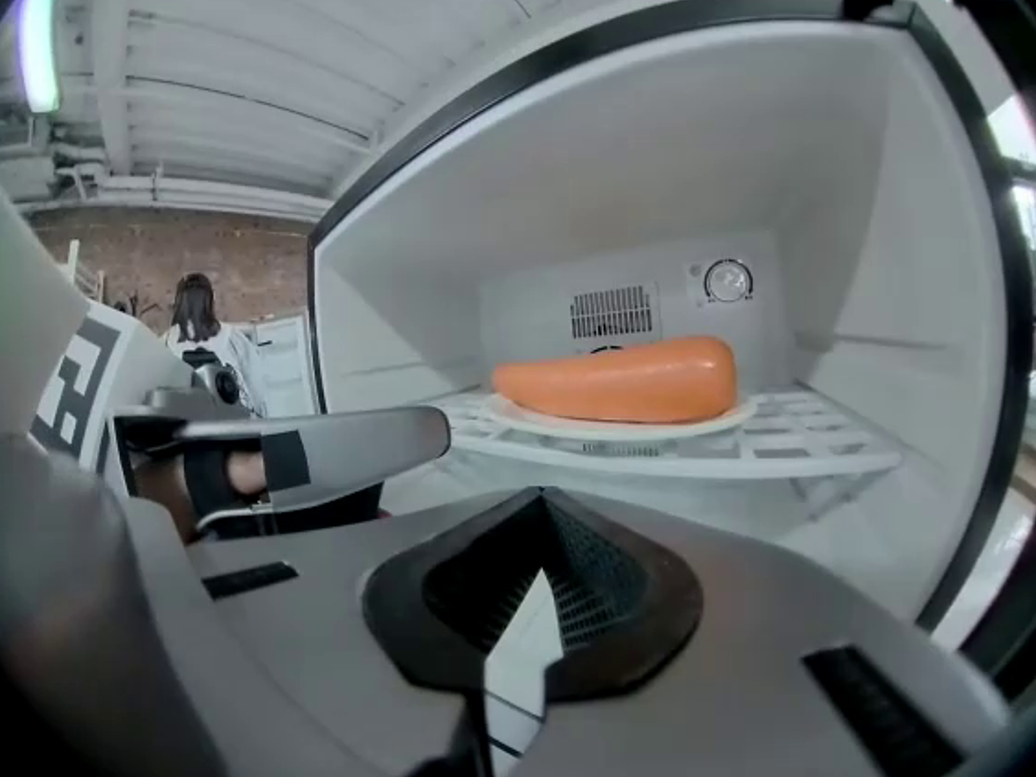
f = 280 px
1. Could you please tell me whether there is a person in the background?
Yes, a person with dark hair is in the background on the left.
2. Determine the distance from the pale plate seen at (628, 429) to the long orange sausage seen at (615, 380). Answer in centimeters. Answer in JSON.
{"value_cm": 2.9}
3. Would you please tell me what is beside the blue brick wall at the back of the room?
The brick wall is reddish-brown, not blue; a person is near it.
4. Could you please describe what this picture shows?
A wide-angle view past a grey gripper shows a long orange object on a pale plate, resting on a white rack inside an open fridge-like compartment, with a person in the room behind.
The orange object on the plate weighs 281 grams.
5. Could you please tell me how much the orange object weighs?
281 grams
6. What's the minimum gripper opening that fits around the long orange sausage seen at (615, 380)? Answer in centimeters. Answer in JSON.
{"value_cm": 4.1}
